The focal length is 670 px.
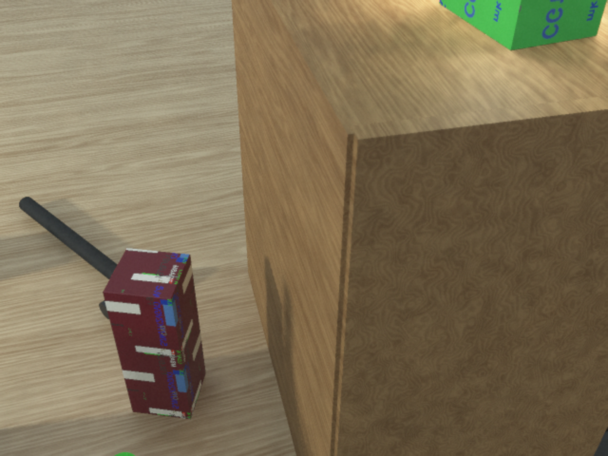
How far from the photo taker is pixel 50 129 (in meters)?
1.32

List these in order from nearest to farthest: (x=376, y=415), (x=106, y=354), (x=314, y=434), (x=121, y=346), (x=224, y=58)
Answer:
(x=376, y=415), (x=314, y=434), (x=121, y=346), (x=106, y=354), (x=224, y=58)

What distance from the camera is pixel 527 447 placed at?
0.61 m

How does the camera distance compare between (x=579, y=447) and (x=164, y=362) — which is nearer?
(x=579, y=447)

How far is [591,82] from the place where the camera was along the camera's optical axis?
41.2 centimetres

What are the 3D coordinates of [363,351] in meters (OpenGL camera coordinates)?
(0.042, -0.087, -0.466)

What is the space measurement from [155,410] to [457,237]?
51.0 centimetres

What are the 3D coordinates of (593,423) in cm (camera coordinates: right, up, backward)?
(26.5, -17.9, -60.9)

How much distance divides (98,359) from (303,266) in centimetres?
44.0

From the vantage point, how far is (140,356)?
2.407 feet

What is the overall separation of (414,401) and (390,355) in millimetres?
65

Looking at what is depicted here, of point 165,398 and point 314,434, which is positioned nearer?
point 314,434

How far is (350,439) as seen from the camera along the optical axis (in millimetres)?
529

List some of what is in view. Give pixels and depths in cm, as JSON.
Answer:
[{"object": "box", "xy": [157, 331], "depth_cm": 70.3}]

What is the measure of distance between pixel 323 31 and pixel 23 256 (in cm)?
73.4

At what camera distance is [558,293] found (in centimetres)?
47.8

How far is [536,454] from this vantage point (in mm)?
619

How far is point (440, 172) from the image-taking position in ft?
1.26
